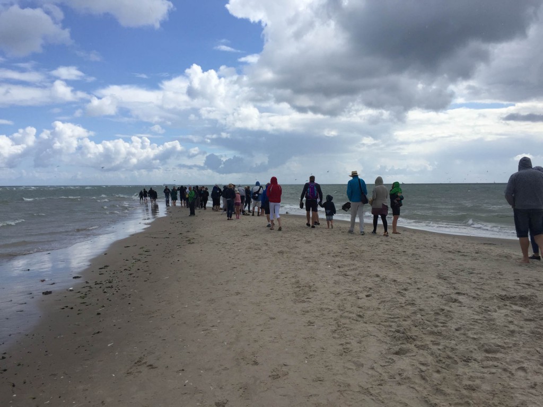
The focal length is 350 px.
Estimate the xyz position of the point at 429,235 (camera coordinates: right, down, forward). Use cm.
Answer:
(580, 116, 1291)

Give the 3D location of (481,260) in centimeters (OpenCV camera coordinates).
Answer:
(458, 124, 765)

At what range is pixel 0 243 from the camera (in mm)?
13555

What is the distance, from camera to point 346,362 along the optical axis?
355 centimetres

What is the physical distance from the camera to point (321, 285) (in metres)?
5.98

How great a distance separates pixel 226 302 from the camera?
5.50 m

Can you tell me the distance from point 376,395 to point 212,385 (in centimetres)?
149

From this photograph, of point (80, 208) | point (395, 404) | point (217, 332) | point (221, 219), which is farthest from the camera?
point (80, 208)

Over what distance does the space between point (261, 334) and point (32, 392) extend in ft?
7.89

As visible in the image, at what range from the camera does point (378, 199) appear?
11.1 m

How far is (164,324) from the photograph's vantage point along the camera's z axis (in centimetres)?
488

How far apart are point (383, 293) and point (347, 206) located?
753 cm

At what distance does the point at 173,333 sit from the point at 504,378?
363cm

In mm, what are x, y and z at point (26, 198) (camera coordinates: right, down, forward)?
(-41381, -761, 59281)

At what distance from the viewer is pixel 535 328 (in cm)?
397

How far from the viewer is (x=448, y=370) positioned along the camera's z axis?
3.30 metres

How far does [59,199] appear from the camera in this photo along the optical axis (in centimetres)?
5703

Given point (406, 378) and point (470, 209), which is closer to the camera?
point (406, 378)

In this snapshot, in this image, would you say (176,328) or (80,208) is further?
(80,208)

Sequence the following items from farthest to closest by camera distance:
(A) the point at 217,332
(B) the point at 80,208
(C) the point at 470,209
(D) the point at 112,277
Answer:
(B) the point at 80,208 → (C) the point at 470,209 → (D) the point at 112,277 → (A) the point at 217,332

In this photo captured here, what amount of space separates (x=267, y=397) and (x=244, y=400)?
0.20m

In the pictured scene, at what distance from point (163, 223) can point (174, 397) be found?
16490 mm
